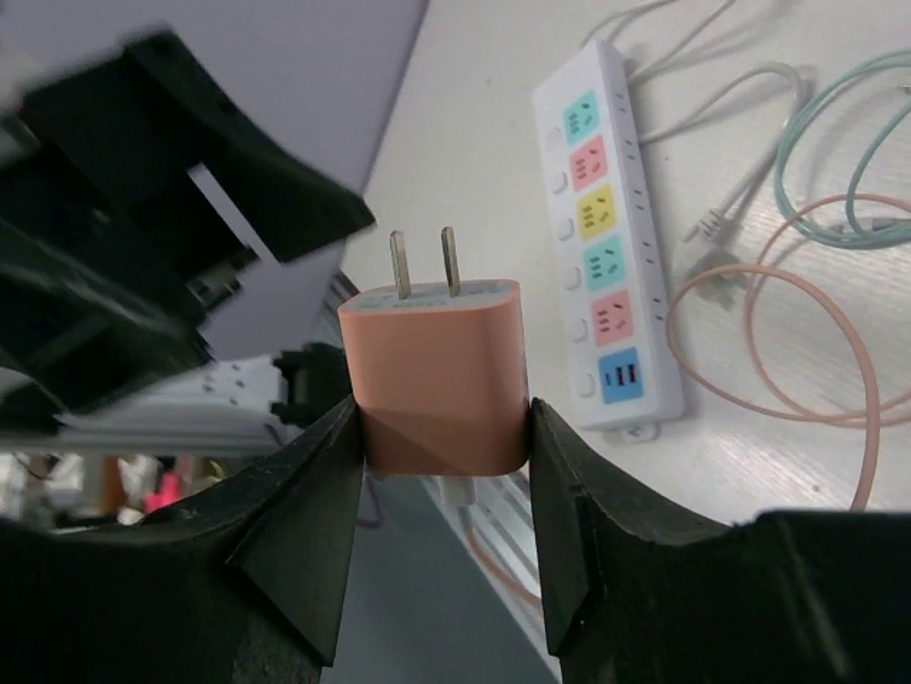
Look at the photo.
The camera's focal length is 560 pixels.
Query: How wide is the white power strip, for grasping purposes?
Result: 80 mm
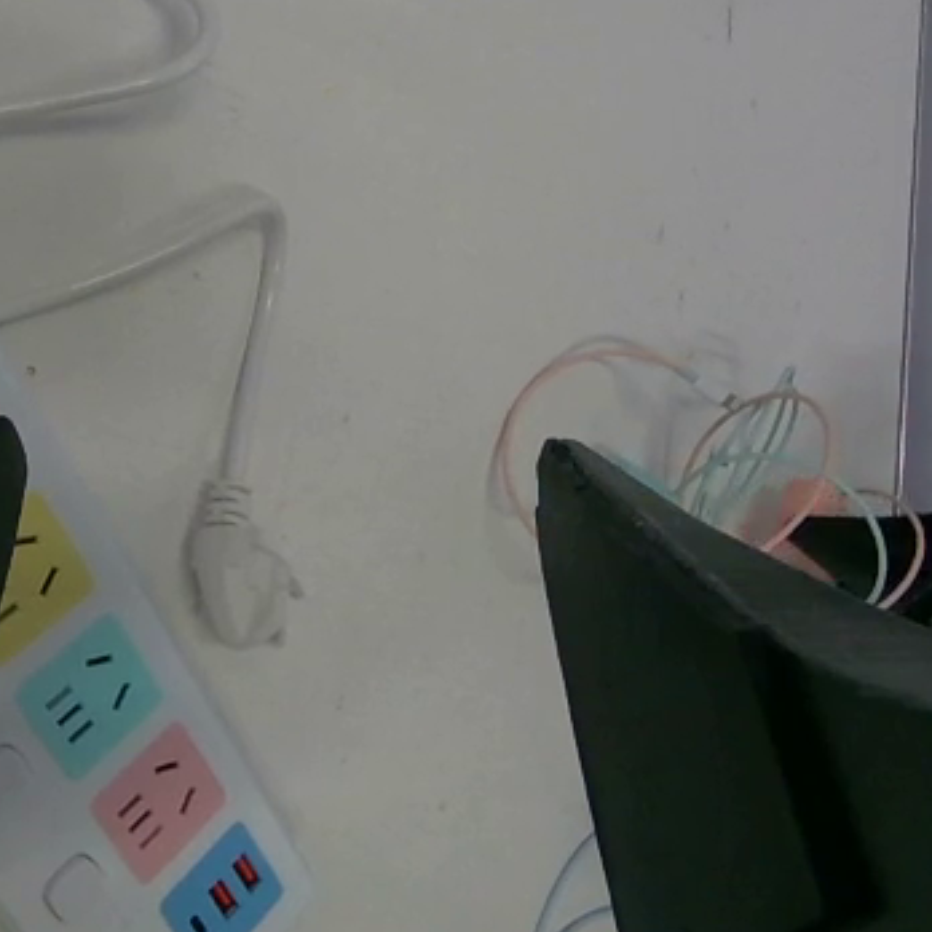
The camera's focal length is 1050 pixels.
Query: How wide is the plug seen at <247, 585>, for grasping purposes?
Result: 26 mm
